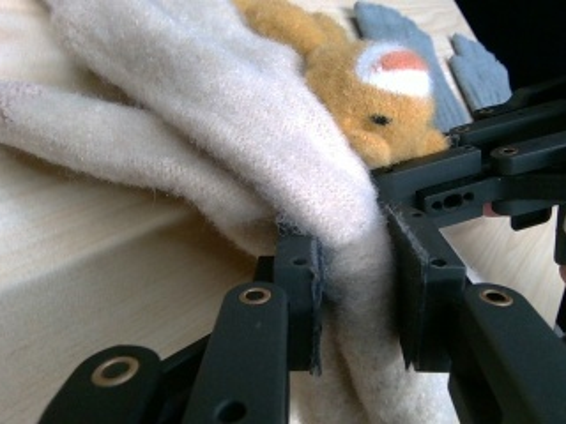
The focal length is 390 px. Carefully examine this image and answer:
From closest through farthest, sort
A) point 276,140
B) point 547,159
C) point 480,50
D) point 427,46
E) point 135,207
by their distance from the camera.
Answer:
point 276,140
point 547,159
point 135,207
point 427,46
point 480,50

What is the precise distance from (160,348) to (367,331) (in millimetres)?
65

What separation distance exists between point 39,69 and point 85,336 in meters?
0.08

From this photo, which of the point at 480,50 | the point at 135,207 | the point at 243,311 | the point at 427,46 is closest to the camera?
the point at 243,311

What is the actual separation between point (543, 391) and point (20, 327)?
11.3 cm

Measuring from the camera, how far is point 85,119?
0.292 feet

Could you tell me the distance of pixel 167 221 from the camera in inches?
5.18

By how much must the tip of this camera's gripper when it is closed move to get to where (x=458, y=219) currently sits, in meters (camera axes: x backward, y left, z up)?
(-0.011, -0.038, 0.005)

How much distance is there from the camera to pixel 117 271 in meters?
0.12

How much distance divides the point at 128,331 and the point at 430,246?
8.7 centimetres

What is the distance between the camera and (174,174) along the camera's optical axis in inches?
3.44

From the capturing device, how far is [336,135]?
0.320 feet

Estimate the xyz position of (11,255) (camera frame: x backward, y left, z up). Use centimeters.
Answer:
(-10.5, 7.0, -1.1)

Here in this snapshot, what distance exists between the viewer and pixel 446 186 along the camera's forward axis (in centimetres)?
10.5

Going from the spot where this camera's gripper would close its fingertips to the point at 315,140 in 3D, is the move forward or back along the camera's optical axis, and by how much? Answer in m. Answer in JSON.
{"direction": "back", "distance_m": 0.023}

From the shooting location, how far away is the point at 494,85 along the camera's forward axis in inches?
13.58

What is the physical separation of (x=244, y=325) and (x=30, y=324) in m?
0.07

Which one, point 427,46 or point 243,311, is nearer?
point 243,311

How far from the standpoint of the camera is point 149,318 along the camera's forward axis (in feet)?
0.39

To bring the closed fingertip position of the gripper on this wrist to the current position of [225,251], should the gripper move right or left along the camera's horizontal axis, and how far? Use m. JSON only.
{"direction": "left", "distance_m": 0.040}

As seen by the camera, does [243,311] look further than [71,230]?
No

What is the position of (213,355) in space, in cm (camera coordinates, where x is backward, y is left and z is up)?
(-5.5, 1.0, -2.0)

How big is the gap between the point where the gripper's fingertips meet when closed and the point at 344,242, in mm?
26

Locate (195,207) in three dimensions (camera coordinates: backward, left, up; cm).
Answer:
(-13.9, 3.0, 0.2)

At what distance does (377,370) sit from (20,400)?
0.08 m

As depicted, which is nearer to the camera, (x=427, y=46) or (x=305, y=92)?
(x=305, y=92)

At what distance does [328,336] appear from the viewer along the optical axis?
8.9cm
